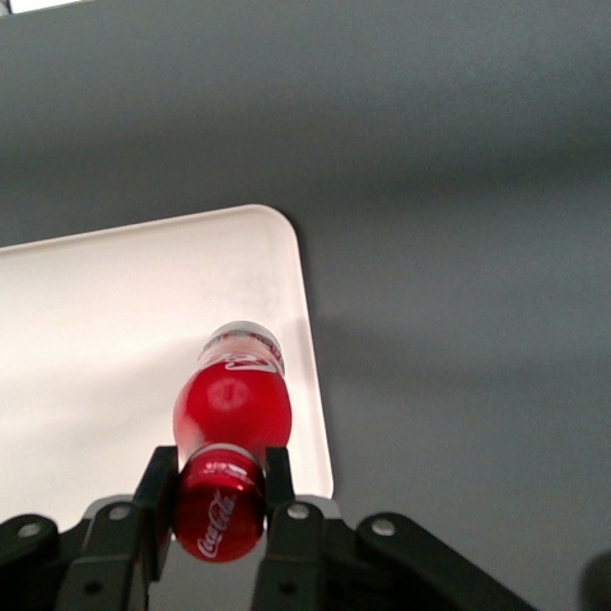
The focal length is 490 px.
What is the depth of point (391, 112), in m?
0.376
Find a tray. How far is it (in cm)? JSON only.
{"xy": [31, 365], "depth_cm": 41.4}
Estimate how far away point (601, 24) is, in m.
0.360
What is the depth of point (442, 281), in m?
0.387
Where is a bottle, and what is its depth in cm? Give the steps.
Position in the image: (232, 407)
Edge pixels: (176, 441), (287, 441)
Apparent span = 287 - 176 = 111 px
Physical span ≈ 4.2 cm
Distance = focal length × physical span / apparent span = 490 × 4.2 / 111 = 18.5 cm
